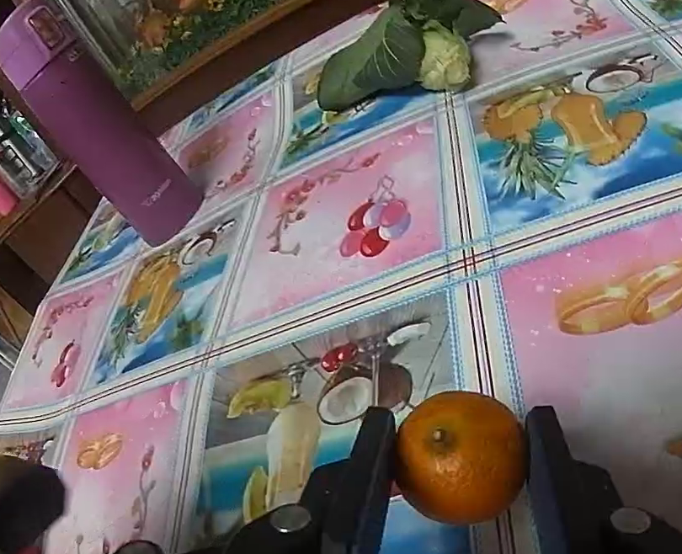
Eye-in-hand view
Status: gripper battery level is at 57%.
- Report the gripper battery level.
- It is at 57%.
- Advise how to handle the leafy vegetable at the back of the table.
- Grip it gently around its firm pale head so the leaves don't tear.
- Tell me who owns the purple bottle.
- I can't tell from the photo.
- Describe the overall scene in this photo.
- A gripper with dark fingers is holding an orange citrus fruit above a table covered with a colorful patterned tablecloth. A purple bottle stands on the left side of the table, and a leafy green vegetable with a pale head lies toward the back. Behind the table there is a glass tank-like box with greenery in it.
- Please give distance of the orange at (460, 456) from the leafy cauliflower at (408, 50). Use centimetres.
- 27.9 centimeters.
